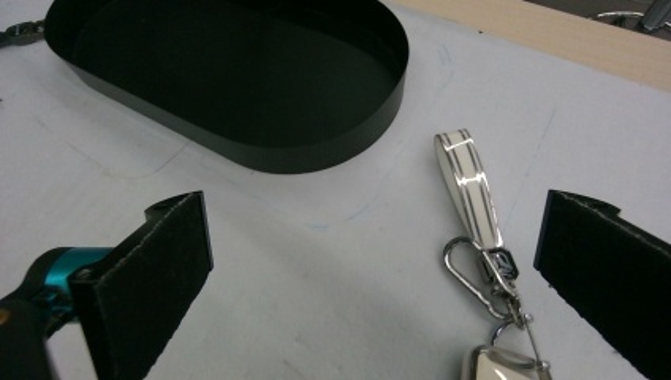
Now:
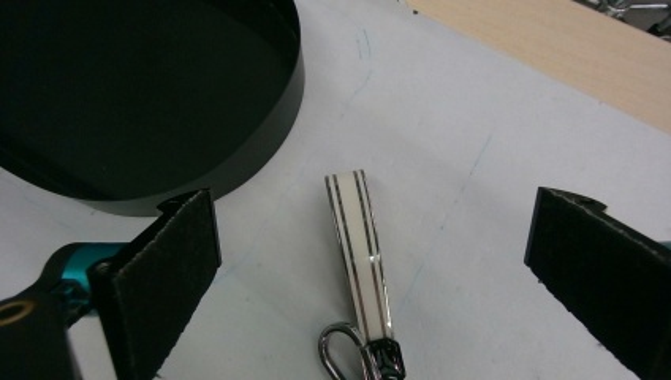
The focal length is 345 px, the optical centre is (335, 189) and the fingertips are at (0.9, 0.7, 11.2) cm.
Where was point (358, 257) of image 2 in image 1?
[468, 178]
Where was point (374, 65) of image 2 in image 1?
[454, 68]
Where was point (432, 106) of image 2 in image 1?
[504, 93]
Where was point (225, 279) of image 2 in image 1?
[361, 215]
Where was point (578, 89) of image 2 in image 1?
[619, 76]
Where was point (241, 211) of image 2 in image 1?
[366, 168]
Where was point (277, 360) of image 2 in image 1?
[410, 270]
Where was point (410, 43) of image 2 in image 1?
[480, 52]
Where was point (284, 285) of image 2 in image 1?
[407, 217]
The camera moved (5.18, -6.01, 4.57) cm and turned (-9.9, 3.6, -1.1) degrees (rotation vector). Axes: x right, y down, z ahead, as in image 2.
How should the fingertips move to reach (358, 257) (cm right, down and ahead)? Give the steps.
Match in image 1: (468, 178)
Lens distortion: small
Without the rotation = (468, 178) rotated by (9.9, -3.6, 1.1) degrees = (447, 121)
Shift in y = 121 − 257 = -136 px
Pixels from centre = 121 − 189 = -68 px
Depth = (focal length × move down − pixels from centre × move ahead) / shift = (345 × (-6.01) − (-68) × 4.57) / (-136) = (-2073.45 − (-310.76)) / (-136) = -1762.69 / (-136) = 13.0 cm
Right of the camera = (x − centre x) × depth / focal length = (358 − 335) × 13.0 / 345 = 0.9 cm
Down from the camera = (y − centre y) × depth / focal length = (257 − 189) × 13.0 / 345 = 2.6 cm
Offset = (right, down, depth) − fingertips = (0.9, 2.6, 13.0) − (0.9, 0.7, 11.2) = (0.0, 1.9, 1.8) cm
Between the fingers? no
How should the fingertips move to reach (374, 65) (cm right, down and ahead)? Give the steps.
Match in image 1: (454, 68)
Lens distortion: small
Without the rotation = (454, 68) rotated by (9.9, -3.6, 1.1) degrees = (442, 2)
Shift in x = 442 − 374 = 68 px
Pixels from centre = 442 − 335 = 107 px
Depth = (focal length × move right − pixels from centre × move ahead) / shift = (345 × 5.18 − 107 × 4.57) / 68 = (1787.1 − 488.99) / 68 = 1298.11 / 68 = 19.1 cm
Right of the camera = (x − centre x) × depth / focal length = (374 − 335) × 19.1 / 345 = 2.2 cm
Down from the camera = (y − centre y) × depth / focal length = (65 − 189) × 19.1 / 345 = -6.9 cm
Offset = (right, down, depth) − fingertips = (2.2, -6.9, 19.1) − (0.9, 0.7, 11.2) = (1.3, -7.6, 7.9) cm
Between the fingers? no
